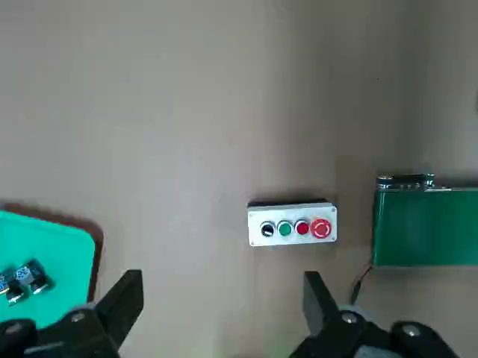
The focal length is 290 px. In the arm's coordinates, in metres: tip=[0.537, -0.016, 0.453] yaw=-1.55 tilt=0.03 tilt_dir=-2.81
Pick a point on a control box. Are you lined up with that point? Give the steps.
Control box: pixel (279, 224)
Spot straight below the gripper: (238, 174)
Gap right in the image ≈ 0.079 m
Gap up in the image ≈ -0.088 m
Image right, in the arm's axes = (cos(yaw), sin(yaw)) = (cos(-1.55), sin(-1.55)) = (0.021, -1.000)
Image up, in the arm's axes = (-sin(yaw), cos(yaw)) = (1.000, 0.021)
Move = gap right × image right + gap up × image up = 0.079 × (0.021, -1.000) + (-0.088) × (1.000, 0.021) = (-0.086, -0.081) m
Goal = tip + move = (0.537, -0.016) + (-0.086, -0.081) = (0.451, -0.097) m
Length of the move = √((-0.086)² + (-0.081)²) = 0.118 m
Lined up (within 0.02 m)? 0.118 ≥ 0.02, so no
